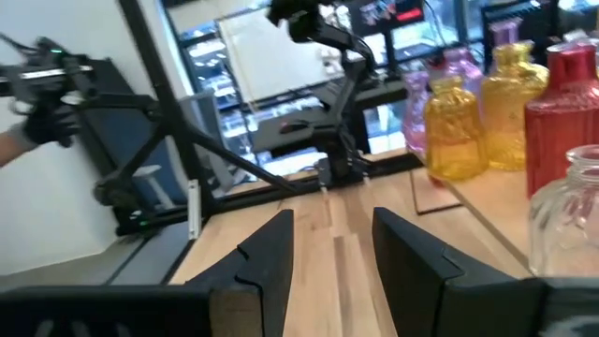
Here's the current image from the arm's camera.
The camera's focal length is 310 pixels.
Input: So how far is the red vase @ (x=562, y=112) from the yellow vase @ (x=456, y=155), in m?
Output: 0.110 m
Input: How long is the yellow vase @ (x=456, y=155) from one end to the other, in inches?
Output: 4.3 in
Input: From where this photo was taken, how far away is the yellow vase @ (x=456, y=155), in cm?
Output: 32.2 cm
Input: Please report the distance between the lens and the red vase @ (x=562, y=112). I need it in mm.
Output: 218 mm
